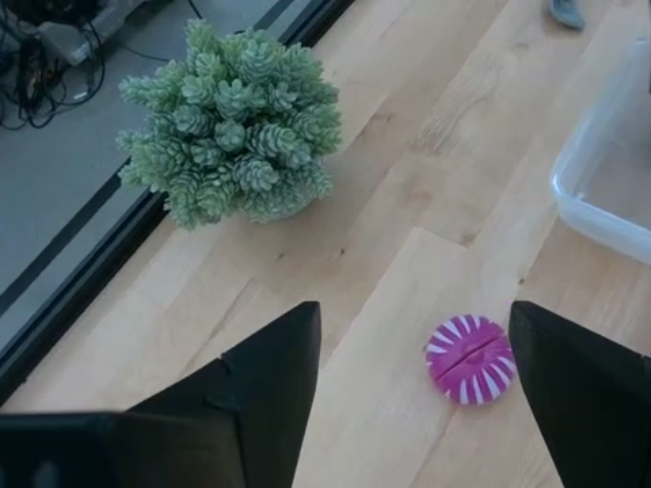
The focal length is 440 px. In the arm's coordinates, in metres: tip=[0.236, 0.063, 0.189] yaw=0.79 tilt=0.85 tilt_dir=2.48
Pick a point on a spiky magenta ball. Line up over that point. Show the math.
Spiky magenta ball: pixel (471, 362)
Spot straight below the gripper: (436, 421)
Gap right in the image ≈ 0.023 m
Gap up in the image ≈ 0.027 m
Image right, in the arm's axes = (cos(yaw), sin(yaw)) = (cos(0.79), sin(0.79)) = (0.704, 0.710)
Image up, in the arm's axes = (-sin(yaw), cos(yaw)) = (-0.710, 0.704)
Move = gap right × image right + gap up × image up = 0.023 × (0.704, 0.710) + 0.027 × (-0.710, 0.704) = (-0.003, 0.035) m
Target = tip + move = (0.236, 0.063) + (-0.003, 0.035) = (0.233, 0.098) m
Distance to move = √((-0.003)² + 0.035²) = 0.035 m
Lined up before moving (within 0.02 m)? 0.035 ≥ 0.02, so no
